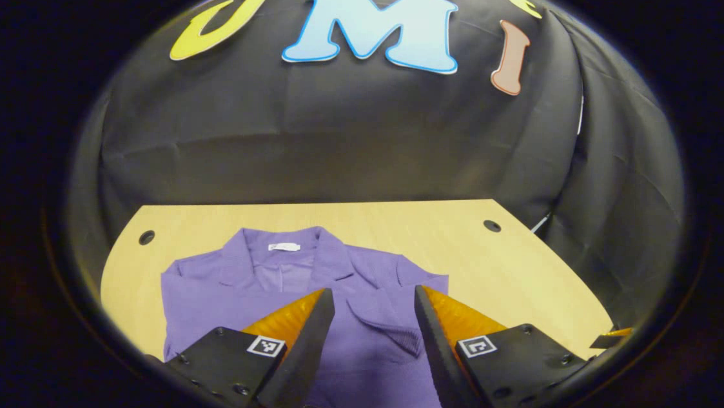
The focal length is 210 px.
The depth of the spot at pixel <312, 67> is 0.342 metres.
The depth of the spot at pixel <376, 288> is 0.304 metres.
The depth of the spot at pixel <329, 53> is 0.327 metres.
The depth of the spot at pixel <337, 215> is 0.479 metres.
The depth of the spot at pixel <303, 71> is 0.346 metres.
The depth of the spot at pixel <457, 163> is 0.517 metres.
